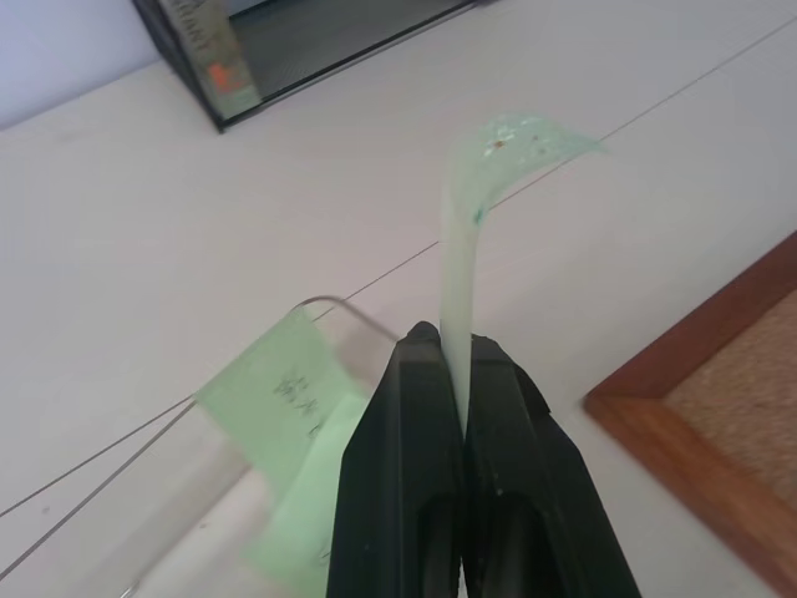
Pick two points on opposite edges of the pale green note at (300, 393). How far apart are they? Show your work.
True size ~ 4.9 cm
Edges: (239, 444), (339, 363)
Size in pixels = sqrt((339 - 239)**2 + (444 - 363)**2) = 129 px
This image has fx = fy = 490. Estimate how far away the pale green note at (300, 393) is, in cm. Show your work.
Depth = focal length * true size / size in pixels = 490 * 4.9 / 129 = 18.6 cm
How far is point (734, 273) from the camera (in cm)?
22.5
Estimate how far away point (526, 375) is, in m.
0.077
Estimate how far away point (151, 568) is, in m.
0.195
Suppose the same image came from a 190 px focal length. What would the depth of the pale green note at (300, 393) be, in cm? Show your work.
Depth = focal length * true size / size in pixels = 190 * 4.9 / 129 = 7.2 cm
